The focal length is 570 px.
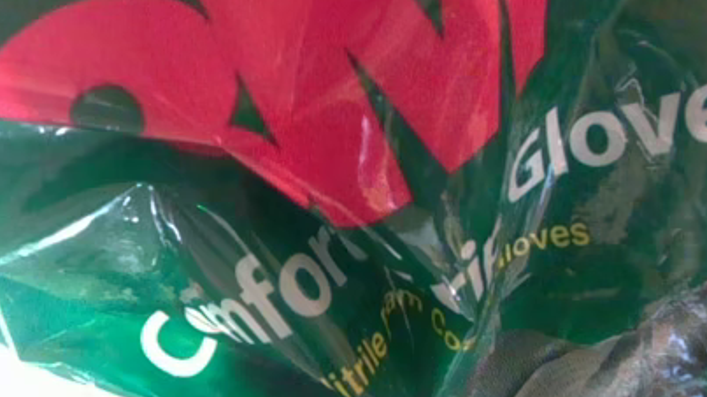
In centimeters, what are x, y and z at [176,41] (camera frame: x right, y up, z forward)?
(-1.9, 1.7, 6.3)

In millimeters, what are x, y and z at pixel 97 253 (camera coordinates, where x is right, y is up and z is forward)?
(-29, -6, 65)

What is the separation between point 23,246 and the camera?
6.5 centimetres

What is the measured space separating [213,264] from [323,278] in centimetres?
1.3

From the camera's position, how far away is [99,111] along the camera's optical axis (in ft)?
0.208

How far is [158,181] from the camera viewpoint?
0.065 meters

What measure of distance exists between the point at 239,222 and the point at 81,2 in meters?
0.028

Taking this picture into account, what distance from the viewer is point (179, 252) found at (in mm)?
65

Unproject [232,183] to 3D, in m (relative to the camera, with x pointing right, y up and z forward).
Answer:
(-0.014, 0.002, 0.067)

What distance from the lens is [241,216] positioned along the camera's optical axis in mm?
66

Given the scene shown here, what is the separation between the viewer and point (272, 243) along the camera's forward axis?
68 mm

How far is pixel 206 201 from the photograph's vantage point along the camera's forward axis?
66 mm

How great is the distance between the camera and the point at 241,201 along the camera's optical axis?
0.067 metres

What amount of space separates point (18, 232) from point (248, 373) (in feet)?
0.102

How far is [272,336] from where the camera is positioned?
0.068 m

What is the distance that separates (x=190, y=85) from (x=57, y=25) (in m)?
0.015
